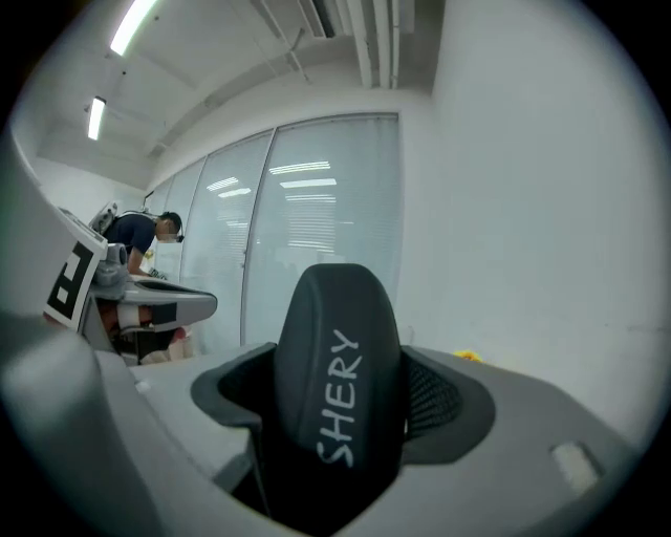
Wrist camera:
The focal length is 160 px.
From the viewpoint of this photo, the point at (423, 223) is 80.3 cm away.
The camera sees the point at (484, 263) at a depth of 45.7 cm.
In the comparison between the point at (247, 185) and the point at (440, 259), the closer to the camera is the point at (440, 259).
